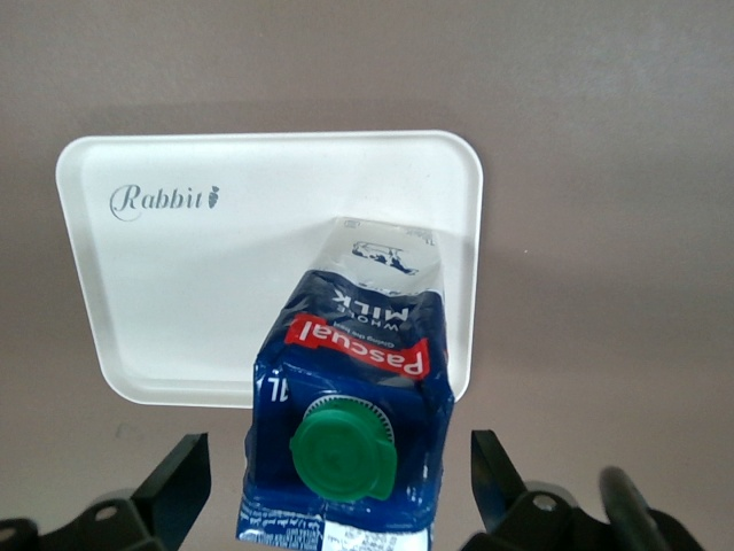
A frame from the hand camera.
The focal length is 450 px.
**Which one's nearer, point (388, 336) or point (325, 406)?**
Point (325, 406) is nearer the lens.

**milk visible? Yes or no?**
yes

